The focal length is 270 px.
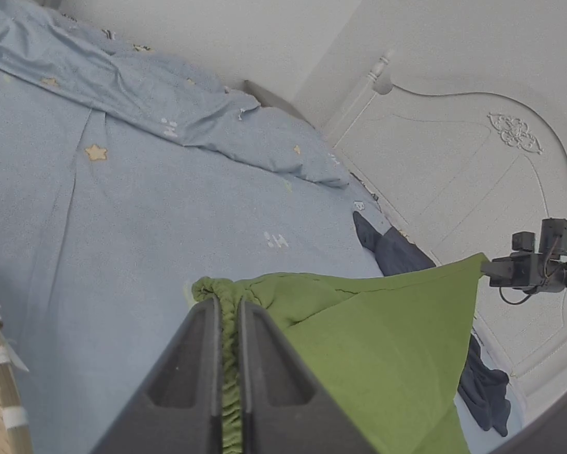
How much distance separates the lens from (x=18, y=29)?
23.4 cm

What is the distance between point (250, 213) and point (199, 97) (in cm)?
30.7

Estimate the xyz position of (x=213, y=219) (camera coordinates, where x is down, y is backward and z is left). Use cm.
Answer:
(-0.9, -37.6, 9.9)

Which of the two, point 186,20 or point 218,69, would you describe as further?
point 218,69

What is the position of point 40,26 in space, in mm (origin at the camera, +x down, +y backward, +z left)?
(-352, -270, 441)

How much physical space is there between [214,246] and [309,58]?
1651mm

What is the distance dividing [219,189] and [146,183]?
135 mm

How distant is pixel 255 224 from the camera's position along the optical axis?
17.42 inches

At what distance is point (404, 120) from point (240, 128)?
2.717 ft

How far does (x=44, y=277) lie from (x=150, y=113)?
35.8cm

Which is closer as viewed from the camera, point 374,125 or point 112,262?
point 112,262

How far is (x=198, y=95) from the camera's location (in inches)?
21.16

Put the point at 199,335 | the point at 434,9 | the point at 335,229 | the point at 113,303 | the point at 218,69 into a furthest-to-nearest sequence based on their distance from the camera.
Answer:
the point at 218,69
the point at 434,9
the point at 335,229
the point at 113,303
the point at 199,335

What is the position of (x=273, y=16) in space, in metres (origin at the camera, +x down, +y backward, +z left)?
(-1.183, -1.238, 0.007)

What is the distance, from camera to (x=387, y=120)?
3.730 ft

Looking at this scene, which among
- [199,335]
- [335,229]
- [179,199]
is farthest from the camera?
[335,229]

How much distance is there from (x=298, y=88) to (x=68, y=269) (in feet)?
5.917

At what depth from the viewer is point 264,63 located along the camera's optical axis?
56.66 inches

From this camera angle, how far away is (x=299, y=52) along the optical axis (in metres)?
1.478

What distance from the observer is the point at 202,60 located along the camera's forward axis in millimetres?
1260

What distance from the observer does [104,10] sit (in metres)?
0.831

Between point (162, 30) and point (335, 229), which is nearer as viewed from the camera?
point (335, 229)

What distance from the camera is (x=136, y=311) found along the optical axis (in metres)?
0.215
